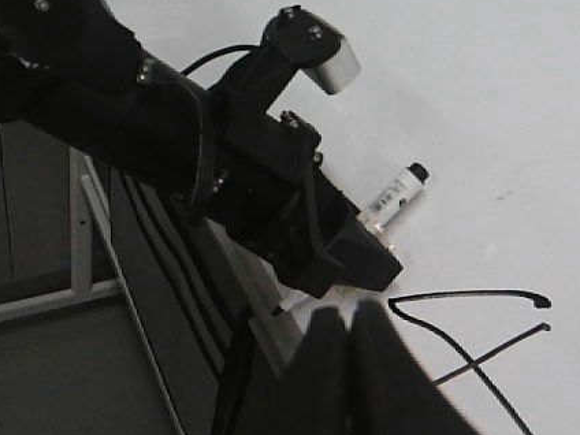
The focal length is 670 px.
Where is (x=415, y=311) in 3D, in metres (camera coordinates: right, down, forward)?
(0.073, 0.054, 0.388)

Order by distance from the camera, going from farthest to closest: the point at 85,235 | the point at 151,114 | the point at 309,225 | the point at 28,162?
the point at 85,235 > the point at 28,162 > the point at 309,225 > the point at 151,114

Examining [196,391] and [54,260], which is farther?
[54,260]

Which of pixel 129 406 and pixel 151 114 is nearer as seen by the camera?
pixel 151 114

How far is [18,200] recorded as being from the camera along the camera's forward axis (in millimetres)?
1234

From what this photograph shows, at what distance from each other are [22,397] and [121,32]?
1212 mm

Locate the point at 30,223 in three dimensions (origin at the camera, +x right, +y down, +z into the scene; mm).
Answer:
(-470, 9, 1282)

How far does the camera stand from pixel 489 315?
365 millimetres

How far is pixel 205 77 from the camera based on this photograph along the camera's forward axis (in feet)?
1.841

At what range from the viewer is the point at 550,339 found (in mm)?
344

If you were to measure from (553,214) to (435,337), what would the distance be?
9.6cm

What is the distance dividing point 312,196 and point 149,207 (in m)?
0.467

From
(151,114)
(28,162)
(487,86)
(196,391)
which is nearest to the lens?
(151,114)

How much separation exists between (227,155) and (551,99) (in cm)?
21.1

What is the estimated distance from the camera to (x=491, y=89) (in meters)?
0.422

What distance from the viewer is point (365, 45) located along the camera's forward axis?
1.615 ft

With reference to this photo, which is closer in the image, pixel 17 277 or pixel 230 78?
pixel 230 78

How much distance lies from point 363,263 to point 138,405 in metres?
1.103

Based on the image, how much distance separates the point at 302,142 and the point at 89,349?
1214mm

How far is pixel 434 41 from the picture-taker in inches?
18.16

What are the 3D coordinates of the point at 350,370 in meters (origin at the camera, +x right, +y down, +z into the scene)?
(0.008, 0.020, 0.091)

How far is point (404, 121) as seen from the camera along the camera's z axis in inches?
17.60

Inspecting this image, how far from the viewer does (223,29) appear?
579mm
